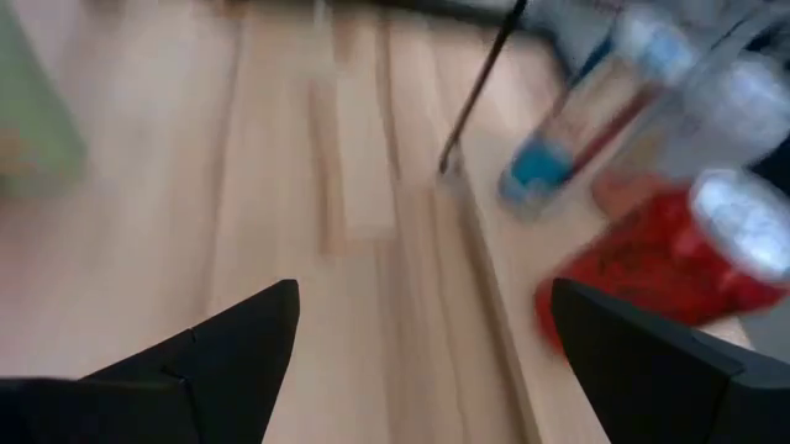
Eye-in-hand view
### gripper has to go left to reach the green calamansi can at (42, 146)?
yes

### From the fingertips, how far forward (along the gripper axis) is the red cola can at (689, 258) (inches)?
2.3 in from the fingertips.

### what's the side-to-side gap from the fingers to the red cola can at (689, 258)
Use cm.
It's 11.6 cm right.

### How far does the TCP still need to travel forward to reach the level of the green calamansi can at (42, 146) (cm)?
12.9 cm or so.

